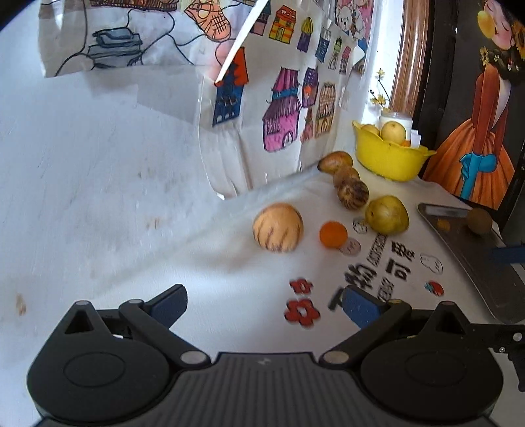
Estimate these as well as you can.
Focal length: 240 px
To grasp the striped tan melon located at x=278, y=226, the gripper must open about 5.1 cm.
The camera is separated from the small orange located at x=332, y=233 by 26.7 cm.
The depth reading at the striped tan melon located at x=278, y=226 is 23.5 cm.
